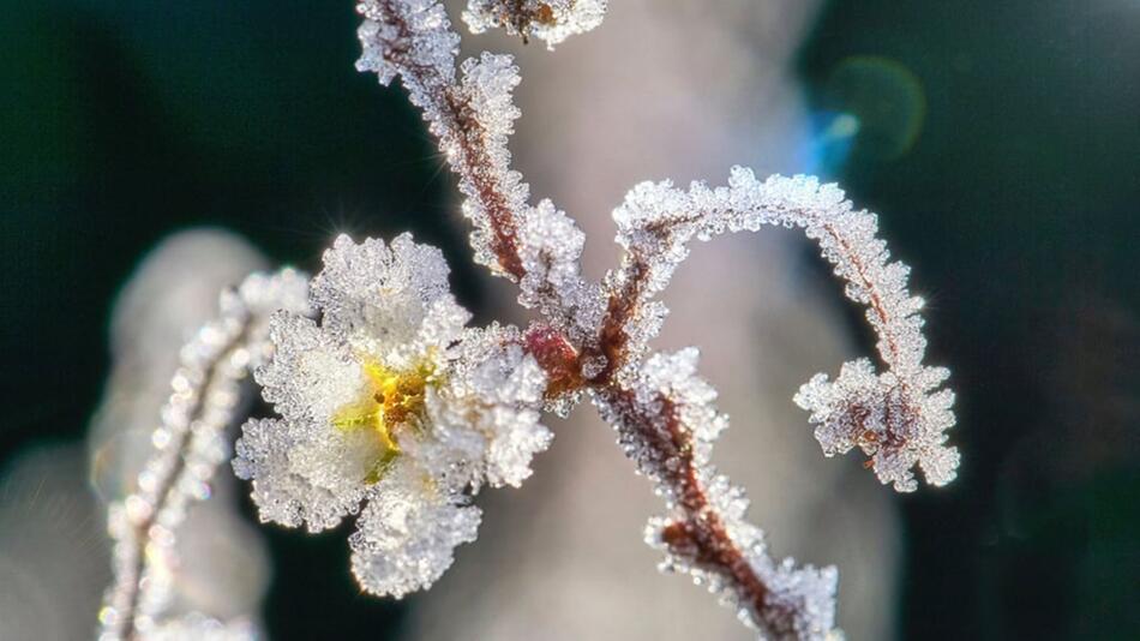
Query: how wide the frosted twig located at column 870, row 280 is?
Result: 1.6 cm.
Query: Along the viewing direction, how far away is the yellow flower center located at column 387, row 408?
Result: 5.6 cm.
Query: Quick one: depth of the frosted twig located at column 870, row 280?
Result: 5.3 cm.
